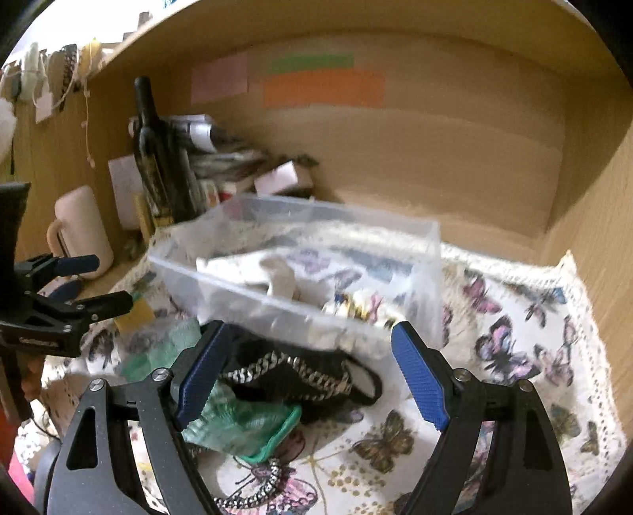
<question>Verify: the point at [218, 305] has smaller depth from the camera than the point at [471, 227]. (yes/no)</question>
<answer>Yes.</answer>
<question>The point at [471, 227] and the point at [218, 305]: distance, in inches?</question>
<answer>15.3</answer>
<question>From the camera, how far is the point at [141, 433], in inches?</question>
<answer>4.8</answer>
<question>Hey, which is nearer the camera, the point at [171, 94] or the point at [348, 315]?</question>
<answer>point at [348, 315]</answer>
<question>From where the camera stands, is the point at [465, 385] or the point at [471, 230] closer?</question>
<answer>point at [465, 385]</answer>
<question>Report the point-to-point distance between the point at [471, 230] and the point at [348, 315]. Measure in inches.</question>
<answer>11.4</answer>
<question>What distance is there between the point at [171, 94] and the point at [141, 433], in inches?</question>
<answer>24.1</answer>
